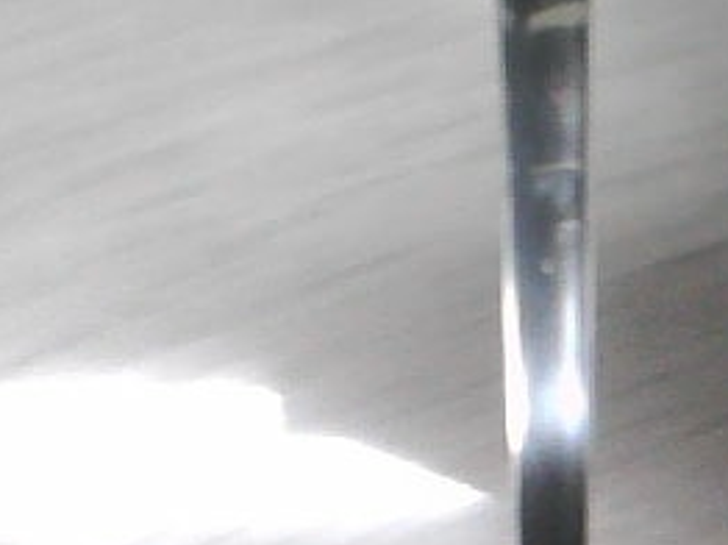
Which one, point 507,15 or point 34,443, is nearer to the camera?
point 507,15

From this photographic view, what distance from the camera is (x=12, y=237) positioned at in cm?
17.8

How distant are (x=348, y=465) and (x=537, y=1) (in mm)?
89

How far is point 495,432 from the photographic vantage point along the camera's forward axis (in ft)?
0.56

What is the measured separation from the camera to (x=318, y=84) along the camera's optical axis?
16.8cm

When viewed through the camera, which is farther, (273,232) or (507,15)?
(273,232)

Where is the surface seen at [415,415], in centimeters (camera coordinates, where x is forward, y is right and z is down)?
(17.2, 0.6, 1.8)

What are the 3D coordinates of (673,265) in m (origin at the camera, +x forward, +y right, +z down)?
(0.163, 0.037, -0.001)

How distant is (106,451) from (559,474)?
84mm

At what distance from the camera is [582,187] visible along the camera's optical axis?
10.2 centimetres

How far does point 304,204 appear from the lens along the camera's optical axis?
0.561 ft

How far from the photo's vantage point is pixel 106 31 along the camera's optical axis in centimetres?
17.2

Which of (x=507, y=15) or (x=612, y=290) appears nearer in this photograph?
(x=507, y=15)

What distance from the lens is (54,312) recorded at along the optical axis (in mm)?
179

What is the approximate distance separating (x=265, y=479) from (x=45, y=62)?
0.189 ft

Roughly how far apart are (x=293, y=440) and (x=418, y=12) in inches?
2.18

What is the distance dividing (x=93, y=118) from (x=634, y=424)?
76mm

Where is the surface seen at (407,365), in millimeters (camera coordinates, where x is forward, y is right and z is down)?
(172, 5, 12)

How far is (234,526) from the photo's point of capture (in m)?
0.18

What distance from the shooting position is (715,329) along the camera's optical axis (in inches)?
6.44
